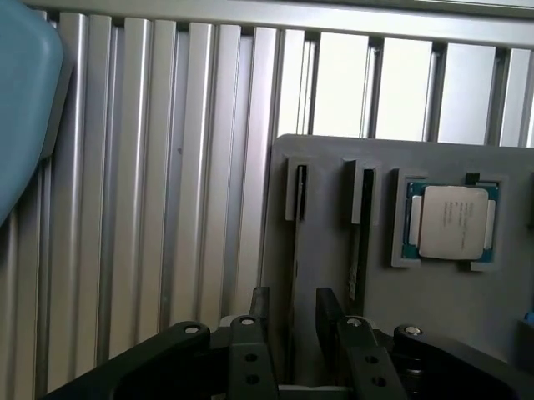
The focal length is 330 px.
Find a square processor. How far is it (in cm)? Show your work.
Location: (449, 220)
Edges: (405, 219), (493, 224)
Span in pixels = sqrt((493 - 405)^2 + (224 - 219)^2) = 88 px
Physical span: about 5.1 cm
Distance = focal length * physical span / span in pixels = 330 * 5.1 / 88 = 19.1 cm
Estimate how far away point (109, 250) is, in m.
0.211
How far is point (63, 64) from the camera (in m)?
0.176
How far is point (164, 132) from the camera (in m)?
0.206
